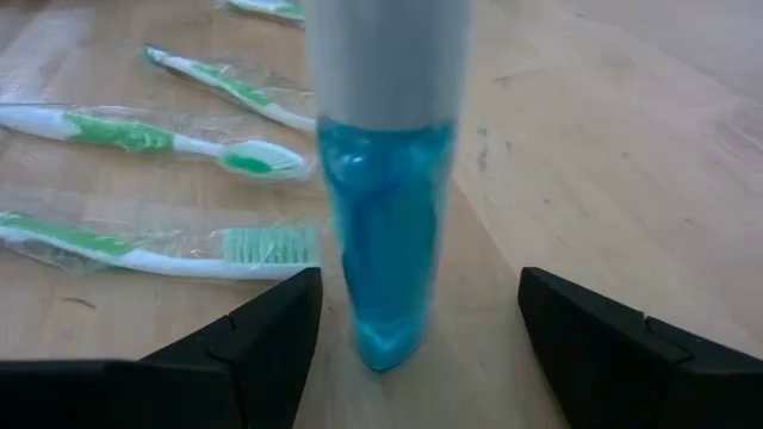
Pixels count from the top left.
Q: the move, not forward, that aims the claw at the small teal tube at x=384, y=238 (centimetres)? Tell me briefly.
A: About 1.0 centimeters left and 2.9 centimeters up.
